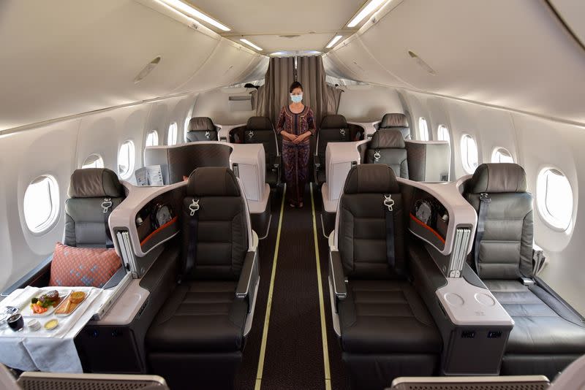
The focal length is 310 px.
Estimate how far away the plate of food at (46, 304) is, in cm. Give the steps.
Opposite edges: (20, 312), (71, 290)
Physical span ≈ 35.3 cm
Apparent span = √((71 - 20)² + (312 - 290)²) = 56 px
Distance = focal length · physical span / apparent span = 310 · 35.3 / 56 = 195.4 cm
